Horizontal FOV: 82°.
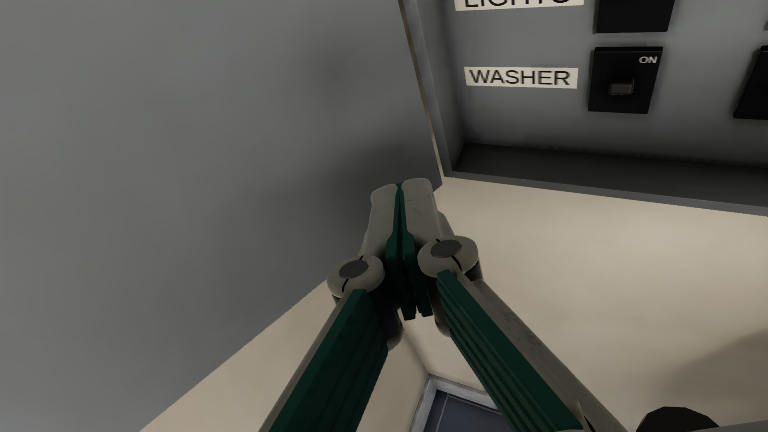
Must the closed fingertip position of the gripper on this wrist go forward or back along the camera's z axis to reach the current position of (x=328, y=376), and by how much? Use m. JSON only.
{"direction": "back", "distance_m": 0.075}

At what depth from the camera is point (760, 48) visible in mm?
263

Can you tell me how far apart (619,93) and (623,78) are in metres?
0.018

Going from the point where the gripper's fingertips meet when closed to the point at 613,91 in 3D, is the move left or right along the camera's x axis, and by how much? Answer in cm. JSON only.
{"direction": "right", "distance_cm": 14.1}

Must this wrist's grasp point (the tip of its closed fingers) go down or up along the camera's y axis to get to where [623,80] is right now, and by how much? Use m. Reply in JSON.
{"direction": "up", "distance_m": 0.093}

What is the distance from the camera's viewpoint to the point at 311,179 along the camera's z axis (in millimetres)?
311

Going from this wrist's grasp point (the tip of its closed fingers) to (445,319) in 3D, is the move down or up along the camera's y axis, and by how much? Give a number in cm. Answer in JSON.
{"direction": "down", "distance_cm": 2.6}

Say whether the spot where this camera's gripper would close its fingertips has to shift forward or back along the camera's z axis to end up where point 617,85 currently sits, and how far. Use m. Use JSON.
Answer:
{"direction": "forward", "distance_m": 0.116}

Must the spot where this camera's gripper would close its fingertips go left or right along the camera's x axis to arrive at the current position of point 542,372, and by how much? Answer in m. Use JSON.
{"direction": "right", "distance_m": 0.019}

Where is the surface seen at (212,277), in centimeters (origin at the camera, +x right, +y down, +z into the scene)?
(-11.7, 4.2, 30.4)

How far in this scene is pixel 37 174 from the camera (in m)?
0.209

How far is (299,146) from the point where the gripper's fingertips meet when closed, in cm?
14.3

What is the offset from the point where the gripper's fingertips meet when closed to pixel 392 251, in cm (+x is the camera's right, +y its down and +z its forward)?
(-0.7, 0.7, -4.0)

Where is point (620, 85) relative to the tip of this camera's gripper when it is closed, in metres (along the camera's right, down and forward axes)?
(0.144, -0.088, 0.115)

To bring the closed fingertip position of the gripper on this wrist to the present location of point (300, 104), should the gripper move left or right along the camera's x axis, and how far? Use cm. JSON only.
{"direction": "left", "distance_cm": 6.1}

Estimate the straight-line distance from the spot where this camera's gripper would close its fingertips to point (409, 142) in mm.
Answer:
191

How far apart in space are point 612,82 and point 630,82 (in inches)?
0.41

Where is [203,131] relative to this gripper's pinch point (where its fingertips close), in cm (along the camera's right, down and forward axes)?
(-10.9, -5.0, 7.4)

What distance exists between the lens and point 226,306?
32.6 centimetres
